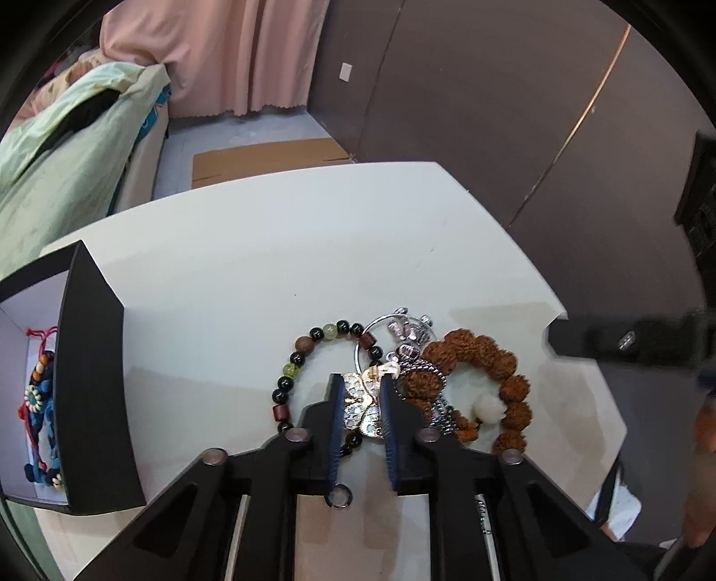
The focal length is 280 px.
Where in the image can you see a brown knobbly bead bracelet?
[505,366]

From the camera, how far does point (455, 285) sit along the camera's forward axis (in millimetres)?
186

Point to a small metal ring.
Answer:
(339, 496)

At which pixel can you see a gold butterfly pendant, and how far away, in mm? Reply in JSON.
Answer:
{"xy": [365, 404], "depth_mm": 127}

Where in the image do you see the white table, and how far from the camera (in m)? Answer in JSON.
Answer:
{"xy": [268, 250], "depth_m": 0.167}

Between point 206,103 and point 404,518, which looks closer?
point 404,518

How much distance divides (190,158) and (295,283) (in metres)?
1.197

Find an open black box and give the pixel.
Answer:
(90, 380)

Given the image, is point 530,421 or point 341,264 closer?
point 530,421

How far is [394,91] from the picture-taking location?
0.716 metres

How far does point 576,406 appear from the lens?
0.152m

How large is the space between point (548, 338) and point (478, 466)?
6.6cm

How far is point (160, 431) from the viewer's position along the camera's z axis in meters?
0.097

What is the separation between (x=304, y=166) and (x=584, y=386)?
3.636 feet

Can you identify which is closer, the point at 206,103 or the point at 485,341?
the point at 485,341

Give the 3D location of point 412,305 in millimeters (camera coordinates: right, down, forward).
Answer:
(32, -4, 169)

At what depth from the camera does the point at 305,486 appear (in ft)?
0.210

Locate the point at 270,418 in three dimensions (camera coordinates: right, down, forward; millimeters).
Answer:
(-42, 50, 117)

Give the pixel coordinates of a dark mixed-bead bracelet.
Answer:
[286, 384]

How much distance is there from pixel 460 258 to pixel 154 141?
1.064 metres

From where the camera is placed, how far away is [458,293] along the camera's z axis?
0.183m

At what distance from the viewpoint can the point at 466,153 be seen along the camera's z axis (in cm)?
59.7

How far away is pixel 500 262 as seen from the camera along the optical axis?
0.212 meters
